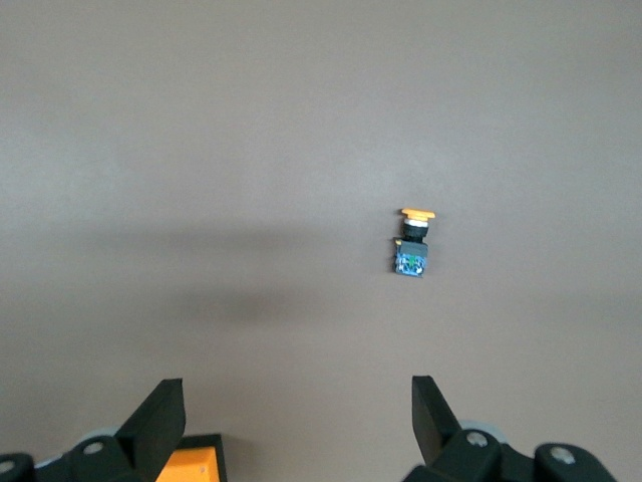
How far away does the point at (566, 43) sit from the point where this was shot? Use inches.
approx. 17.8 in
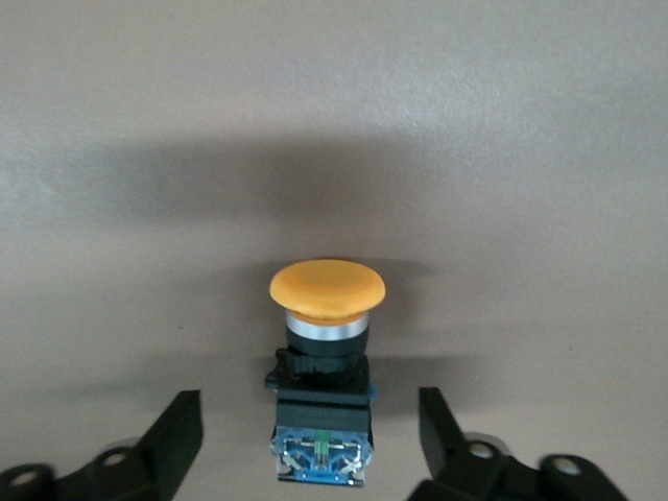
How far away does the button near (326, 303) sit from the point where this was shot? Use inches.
approx. 5.2 in
